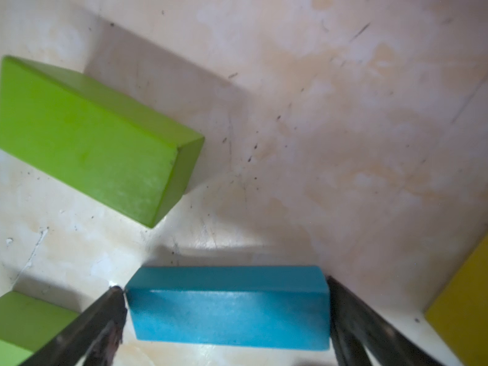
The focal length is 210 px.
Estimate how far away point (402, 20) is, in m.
0.07
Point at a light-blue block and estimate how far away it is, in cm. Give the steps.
Pixel: (258, 306)
Opposite edges: (130, 308), (329, 308)
Span in the image = 329 − 130 = 199 px
Physical span ≈ 8.6 cm
Distance from the camera = focal length × physical span / span in the image = 210 × 8.6 / 199 = 9.1 cm
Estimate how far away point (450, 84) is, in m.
0.07
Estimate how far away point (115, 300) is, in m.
0.09
